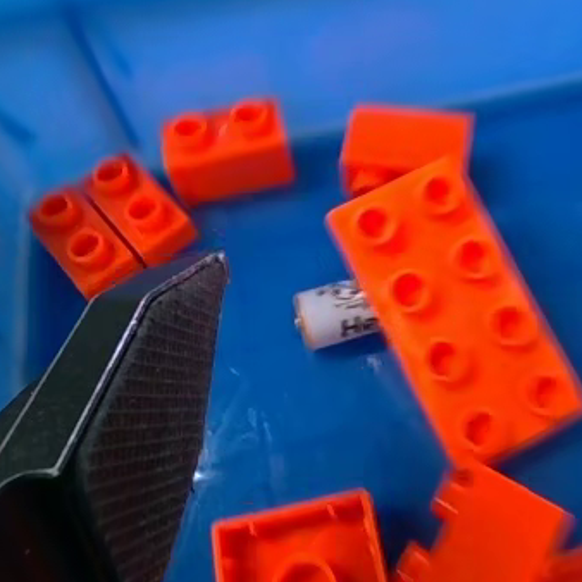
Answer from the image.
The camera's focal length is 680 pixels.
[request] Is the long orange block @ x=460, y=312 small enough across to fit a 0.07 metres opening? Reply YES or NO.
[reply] YES
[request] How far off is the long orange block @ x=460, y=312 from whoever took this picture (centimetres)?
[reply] 15.0
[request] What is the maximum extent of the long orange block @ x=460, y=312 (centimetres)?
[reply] 6.7
